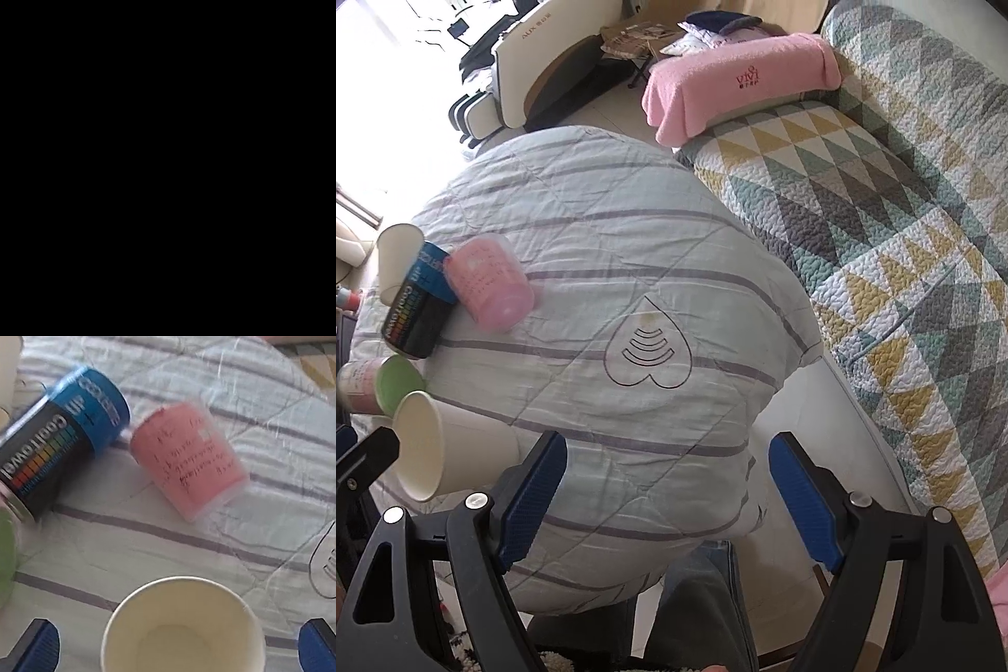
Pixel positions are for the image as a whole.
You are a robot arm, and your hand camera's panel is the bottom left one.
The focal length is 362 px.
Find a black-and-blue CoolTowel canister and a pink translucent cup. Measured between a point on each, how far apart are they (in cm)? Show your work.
Black-and-blue CoolTowel canister: at (55, 442), depth ≈ 22.2 cm
Pink translucent cup: at (187, 459), depth ≈ 23.1 cm
Gap across the image ≈ 8.6 cm
Depth gap = 23.1 - 22.2 = 0.9 cm
Distance = sqrt(gap across the image^2 + depth gap^2) = sqrt(8.6^2 + 0.9^2) = 8.6 cm
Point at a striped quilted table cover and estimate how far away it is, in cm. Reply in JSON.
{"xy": [243, 387], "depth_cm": 33.4}
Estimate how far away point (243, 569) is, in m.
0.26
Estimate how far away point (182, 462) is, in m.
0.23
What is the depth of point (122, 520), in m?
0.27
